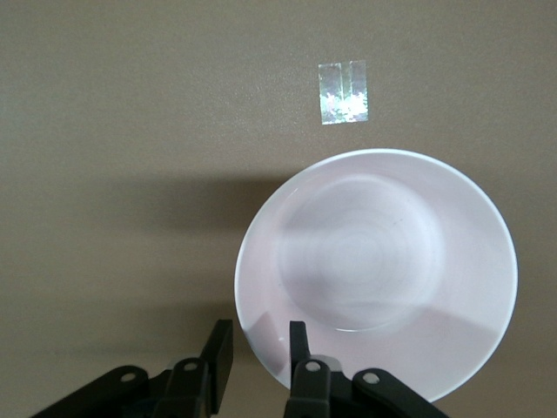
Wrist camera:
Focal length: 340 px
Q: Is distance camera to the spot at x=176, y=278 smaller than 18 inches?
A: yes
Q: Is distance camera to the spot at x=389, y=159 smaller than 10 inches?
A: yes
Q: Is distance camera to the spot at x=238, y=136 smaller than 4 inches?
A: no
